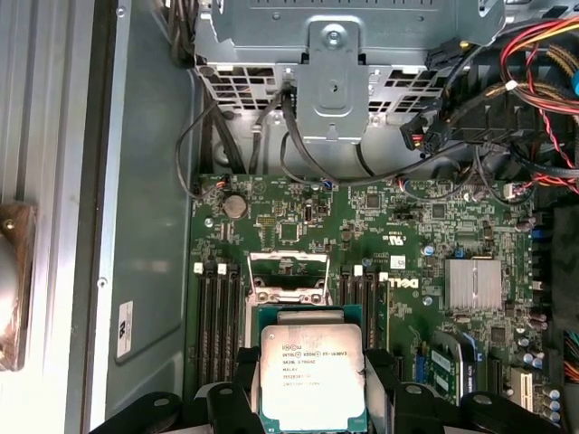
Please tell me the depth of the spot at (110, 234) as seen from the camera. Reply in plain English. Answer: That's 17.4 centimeters.
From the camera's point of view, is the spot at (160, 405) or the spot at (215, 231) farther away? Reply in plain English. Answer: Farther: the spot at (215, 231)
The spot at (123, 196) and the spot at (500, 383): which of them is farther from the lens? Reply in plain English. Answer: The spot at (500, 383) is the farther one.
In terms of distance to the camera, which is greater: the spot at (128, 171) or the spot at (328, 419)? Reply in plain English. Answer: The spot at (128, 171) lies farther out.
